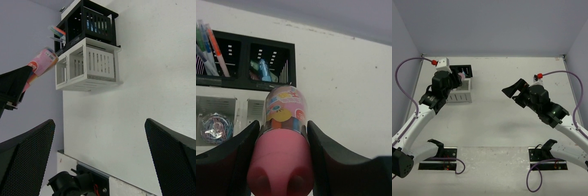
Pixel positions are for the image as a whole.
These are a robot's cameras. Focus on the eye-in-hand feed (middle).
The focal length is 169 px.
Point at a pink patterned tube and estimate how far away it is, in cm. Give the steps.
Pixel: (282, 142)
Edges: (254, 146), (309, 146)
Size in the image = 309 - 254 = 55 px
Real size ≈ 3.9 cm
Distance = focal length · real size / size in the image = 169 · 3.9 / 55 = 12.0 cm
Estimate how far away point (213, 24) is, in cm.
44.0
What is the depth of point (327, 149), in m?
0.085
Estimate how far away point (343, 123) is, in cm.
45.5
